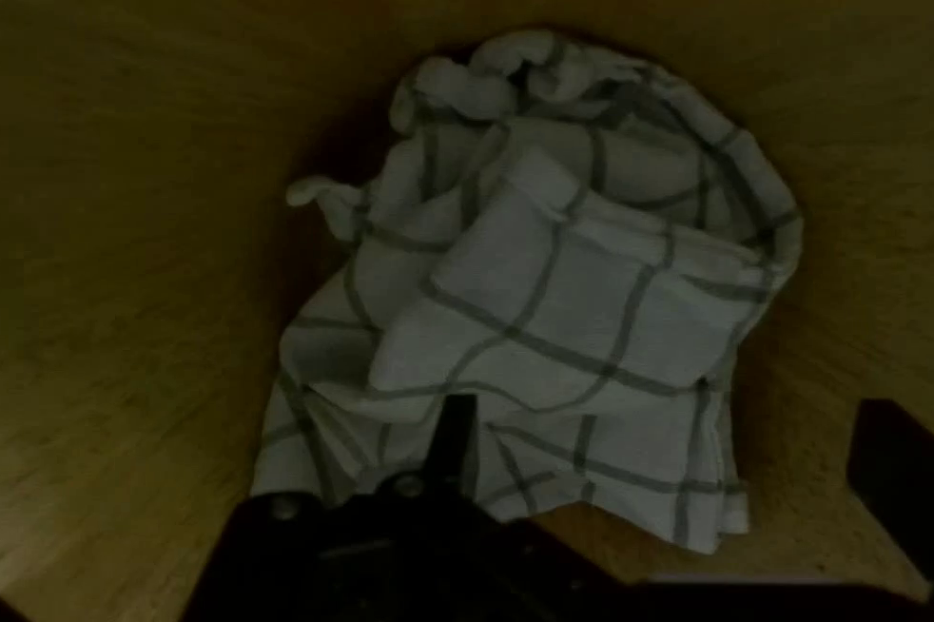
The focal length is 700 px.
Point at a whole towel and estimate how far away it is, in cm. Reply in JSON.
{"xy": [570, 229], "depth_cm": 17.8}
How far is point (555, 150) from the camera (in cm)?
18.0
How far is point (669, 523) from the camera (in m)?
0.237
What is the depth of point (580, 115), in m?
0.195
